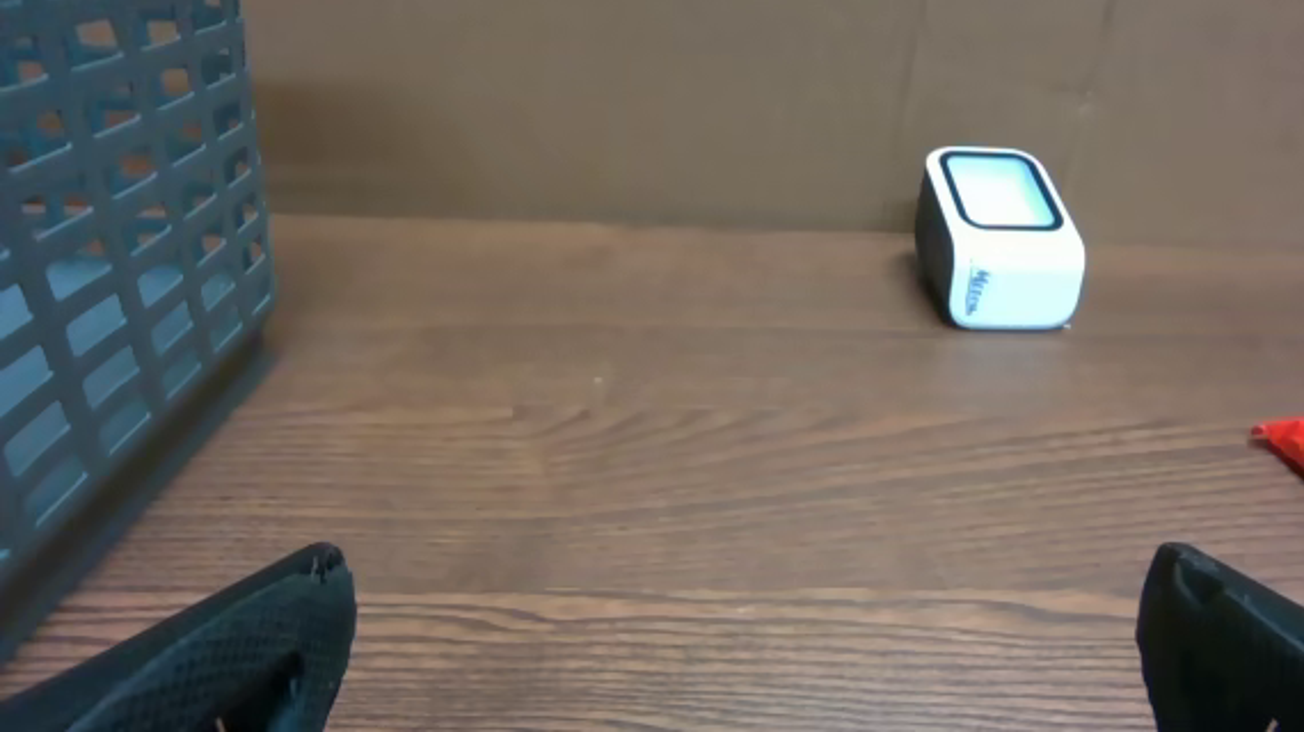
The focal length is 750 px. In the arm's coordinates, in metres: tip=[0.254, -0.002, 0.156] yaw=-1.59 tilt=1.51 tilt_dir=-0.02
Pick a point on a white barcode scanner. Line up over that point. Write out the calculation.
White barcode scanner: at (998, 243)
Spot straight below the gripper: below the image
Error right in the image ≈ 0.176 m
Error up in the image ≈ 0.372 m
Image right, in the arm's axes = (cos(yaw), sin(yaw)) = (cos(-1.59), sin(-1.59)) = (-0.019, -1.000)
Image up, in the arm's axes = (-sin(yaw), cos(yaw)) = (1.000, -0.019)
Move = error right × image right + error up × image up = 0.176 × (-0.019, -1.000) + 0.372 × (1.000, -0.019) = (0.369, -0.183) m
Target = tip + move = (0.254, -0.002) + (0.369, -0.183) = (0.623, -0.185) m
Length of the move = √(0.369² + (-0.183)²) = 0.412 m
Lined up before the move (within 0.02 m)? 0.412 ≥ 0.02, so no
